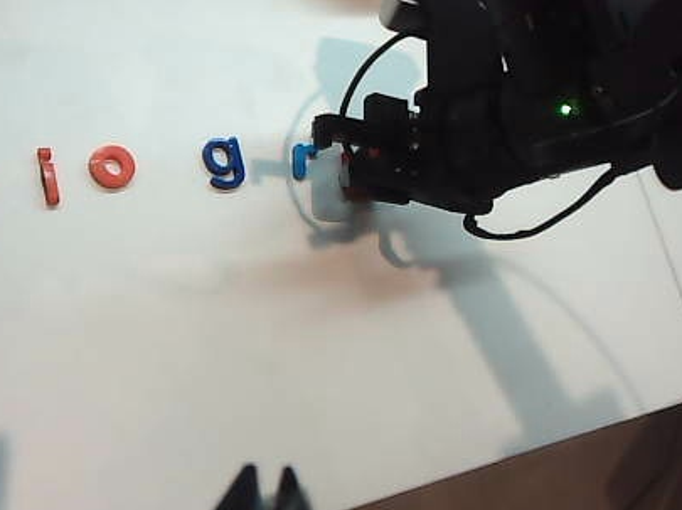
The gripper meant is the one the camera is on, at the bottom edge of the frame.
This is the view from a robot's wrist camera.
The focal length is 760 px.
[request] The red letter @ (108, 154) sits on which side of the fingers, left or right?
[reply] Compared with the jaws, the red letter @ (108, 154) is off to the left.
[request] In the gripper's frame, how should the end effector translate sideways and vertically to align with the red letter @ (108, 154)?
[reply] The sideways and vertical offset from the gripper's axis to the red letter @ (108, 154) is 125 millimeters to the left and 113 millimeters down.
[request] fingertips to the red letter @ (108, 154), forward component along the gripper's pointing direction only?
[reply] The gripper's remaining advance to be level with the red letter @ (108, 154) is 323 millimeters.
